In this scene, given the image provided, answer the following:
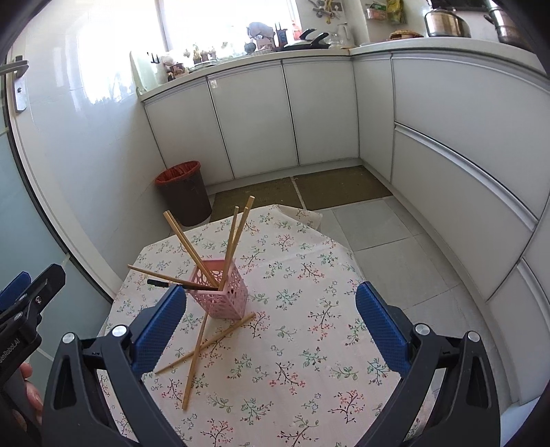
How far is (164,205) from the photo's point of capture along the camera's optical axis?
3.565ft

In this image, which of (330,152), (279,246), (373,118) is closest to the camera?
(279,246)

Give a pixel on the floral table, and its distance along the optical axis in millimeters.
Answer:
(309,275), 419 millimeters

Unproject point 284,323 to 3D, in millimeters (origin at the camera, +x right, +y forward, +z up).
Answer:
(22, 346, -170)

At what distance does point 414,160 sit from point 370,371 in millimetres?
777

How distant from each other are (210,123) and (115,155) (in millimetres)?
545

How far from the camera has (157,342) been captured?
0.07m

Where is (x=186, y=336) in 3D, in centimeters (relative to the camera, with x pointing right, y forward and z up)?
(-16.5, 34.9, -21.2)

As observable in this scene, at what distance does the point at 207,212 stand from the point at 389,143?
1008 millimetres

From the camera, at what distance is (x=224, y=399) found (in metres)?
0.25

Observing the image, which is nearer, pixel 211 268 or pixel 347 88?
pixel 211 268

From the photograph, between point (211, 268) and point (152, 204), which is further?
point (152, 204)

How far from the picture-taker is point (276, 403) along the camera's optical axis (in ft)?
0.77

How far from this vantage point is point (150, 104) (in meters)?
0.90

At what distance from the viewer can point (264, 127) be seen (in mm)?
1076

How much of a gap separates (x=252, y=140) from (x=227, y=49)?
910 millimetres

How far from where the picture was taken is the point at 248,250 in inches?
19.96

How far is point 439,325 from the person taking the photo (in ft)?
1.48
